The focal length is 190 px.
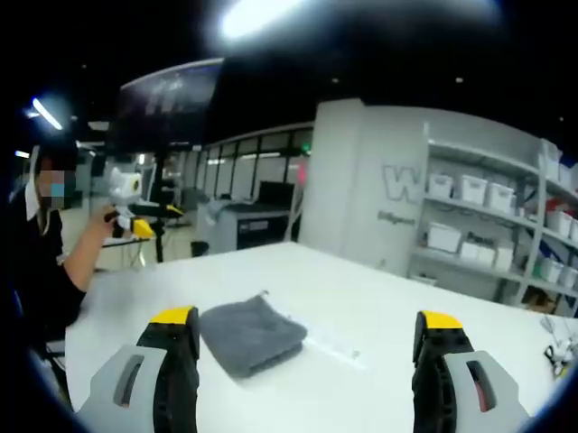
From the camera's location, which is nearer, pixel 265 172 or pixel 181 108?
pixel 181 108

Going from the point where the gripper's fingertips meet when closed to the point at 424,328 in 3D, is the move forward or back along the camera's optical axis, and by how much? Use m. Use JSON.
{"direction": "back", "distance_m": 0.058}

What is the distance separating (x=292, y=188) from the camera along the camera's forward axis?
3.51 m

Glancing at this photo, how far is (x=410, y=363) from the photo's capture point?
0.982 ft

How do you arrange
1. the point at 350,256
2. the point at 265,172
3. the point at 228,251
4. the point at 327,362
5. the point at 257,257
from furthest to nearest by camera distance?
1. the point at 265,172
2. the point at 350,256
3. the point at 228,251
4. the point at 257,257
5. the point at 327,362

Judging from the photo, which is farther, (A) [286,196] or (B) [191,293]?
(A) [286,196]

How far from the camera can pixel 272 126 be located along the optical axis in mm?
3786

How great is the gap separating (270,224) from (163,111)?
2.31m

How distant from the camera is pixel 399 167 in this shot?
2.28 meters

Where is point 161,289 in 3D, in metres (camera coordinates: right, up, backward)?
(-0.427, -0.196, -0.452)

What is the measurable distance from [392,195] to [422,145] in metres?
0.84

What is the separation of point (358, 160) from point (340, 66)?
1.41 meters

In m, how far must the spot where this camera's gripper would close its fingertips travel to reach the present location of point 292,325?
0.29

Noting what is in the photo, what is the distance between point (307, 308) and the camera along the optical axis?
52.9 centimetres

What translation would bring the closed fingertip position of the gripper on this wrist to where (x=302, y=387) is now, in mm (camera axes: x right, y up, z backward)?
(-9, -237, -127)

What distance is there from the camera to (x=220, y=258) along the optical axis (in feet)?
2.58

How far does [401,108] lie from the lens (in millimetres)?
2148

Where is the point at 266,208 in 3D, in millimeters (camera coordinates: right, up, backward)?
(-498, 243, -2815)

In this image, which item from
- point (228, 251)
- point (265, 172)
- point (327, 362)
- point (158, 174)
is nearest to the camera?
point (327, 362)

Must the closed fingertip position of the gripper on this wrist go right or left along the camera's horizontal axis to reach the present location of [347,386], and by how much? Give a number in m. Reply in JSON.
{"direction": "right", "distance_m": 0.076}

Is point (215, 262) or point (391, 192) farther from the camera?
point (391, 192)

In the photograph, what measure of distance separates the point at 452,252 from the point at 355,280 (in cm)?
176.6

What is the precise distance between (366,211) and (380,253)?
2.072 ft

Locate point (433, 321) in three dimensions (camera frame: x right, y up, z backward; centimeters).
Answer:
(6.8, -5.0, -7.3)

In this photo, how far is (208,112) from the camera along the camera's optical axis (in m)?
0.49

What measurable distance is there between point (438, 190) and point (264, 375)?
2184 millimetres

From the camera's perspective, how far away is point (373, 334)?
0.42 meters
